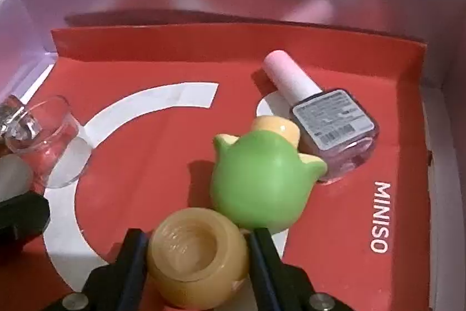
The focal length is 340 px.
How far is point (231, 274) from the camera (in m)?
0.104
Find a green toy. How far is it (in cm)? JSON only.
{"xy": [261, 181], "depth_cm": 11.8}
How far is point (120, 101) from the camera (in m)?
0.206
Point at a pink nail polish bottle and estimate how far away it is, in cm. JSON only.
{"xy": [339, 131], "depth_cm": 13.6}
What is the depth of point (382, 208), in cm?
13.2
